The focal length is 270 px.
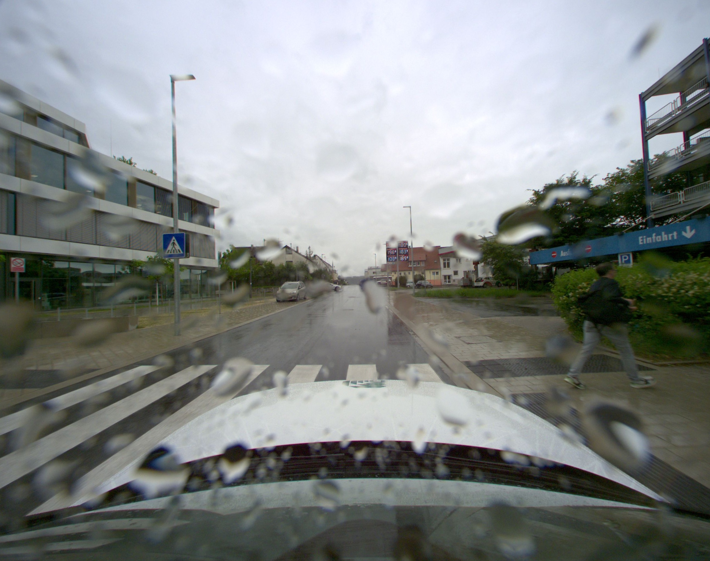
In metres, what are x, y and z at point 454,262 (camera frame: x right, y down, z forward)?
(22.25, -3.81, 62.57)

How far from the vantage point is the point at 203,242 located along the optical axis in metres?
8.34

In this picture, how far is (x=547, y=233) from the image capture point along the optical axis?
22443 millimetres

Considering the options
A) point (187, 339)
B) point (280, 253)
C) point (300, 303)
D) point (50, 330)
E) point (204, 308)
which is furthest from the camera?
point (280, 253)

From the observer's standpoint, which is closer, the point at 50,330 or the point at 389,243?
the point at 50,330

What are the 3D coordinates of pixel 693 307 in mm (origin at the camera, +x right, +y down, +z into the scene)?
(5802, 490, 4615)

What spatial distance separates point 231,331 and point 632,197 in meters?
30.4

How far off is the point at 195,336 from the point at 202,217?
3599 millimetres

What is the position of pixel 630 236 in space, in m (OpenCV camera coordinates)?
(14.23, -2.18, 13.96)

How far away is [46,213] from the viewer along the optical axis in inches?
822

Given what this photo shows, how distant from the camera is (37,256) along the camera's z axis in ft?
68.2

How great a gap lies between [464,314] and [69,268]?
31310 millimetres

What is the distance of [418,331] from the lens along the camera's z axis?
792 cm

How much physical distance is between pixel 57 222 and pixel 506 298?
35189 millimetres

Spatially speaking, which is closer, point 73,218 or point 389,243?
point 73,218

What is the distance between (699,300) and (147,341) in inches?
469

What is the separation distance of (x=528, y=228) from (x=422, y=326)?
1876 cm

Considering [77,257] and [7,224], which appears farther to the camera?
[77,257]

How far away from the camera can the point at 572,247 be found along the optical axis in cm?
1779

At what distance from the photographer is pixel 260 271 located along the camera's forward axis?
54579 millimetres

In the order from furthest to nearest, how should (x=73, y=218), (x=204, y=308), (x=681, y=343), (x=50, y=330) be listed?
1. (x=73, y=218)
2. (x=204, y=308)
3. (x=50, y=330)
4. (x=681, y=343)

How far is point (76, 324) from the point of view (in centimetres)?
829

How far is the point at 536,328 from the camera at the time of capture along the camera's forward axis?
7296 millimetres
